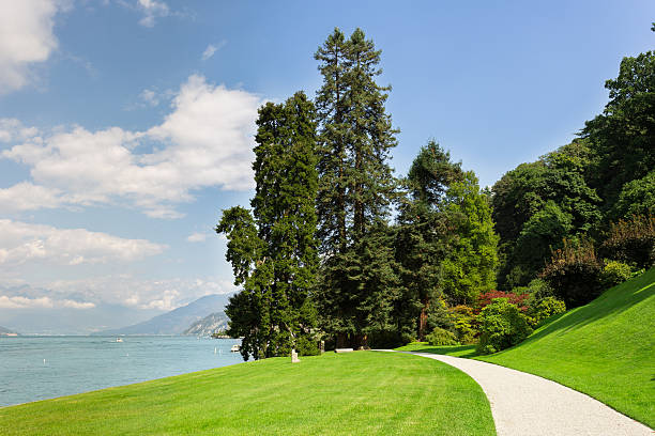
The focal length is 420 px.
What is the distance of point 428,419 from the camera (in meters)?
7.30

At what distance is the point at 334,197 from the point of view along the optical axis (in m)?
28.7

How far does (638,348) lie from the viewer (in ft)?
36.2

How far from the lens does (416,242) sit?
103 ft

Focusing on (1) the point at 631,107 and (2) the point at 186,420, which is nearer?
(2) the point at 186,420

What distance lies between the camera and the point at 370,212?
2864 cm

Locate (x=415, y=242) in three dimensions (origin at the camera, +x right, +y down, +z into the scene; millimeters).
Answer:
(6672, 1820, 31359)

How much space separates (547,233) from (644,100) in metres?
13.1

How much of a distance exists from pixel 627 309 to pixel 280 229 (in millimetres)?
16129

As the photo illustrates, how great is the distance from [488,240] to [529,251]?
5576 millimetres

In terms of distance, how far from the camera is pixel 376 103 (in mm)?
30828

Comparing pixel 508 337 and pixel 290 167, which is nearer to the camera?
pixel 508 337

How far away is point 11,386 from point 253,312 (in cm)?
1992

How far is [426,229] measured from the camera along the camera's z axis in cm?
3195

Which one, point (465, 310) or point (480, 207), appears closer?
point (465, 310)

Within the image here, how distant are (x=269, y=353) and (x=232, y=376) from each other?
785 centimetres

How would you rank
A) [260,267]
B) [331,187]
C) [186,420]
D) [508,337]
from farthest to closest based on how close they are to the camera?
1. [331,187]
2. [260,267]
3. [508,337]
4. [186,420]

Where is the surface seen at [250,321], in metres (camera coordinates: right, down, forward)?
(-4.18, 5.65, 22.69)

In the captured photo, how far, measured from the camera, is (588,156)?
47.1 meters

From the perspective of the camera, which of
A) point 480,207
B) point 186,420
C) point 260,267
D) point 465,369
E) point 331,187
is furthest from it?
point 480,207

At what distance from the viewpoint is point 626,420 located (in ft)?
22.5

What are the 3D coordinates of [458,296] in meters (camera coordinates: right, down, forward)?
(11.91, 7.14, 37.69)

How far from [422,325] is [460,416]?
957 inches
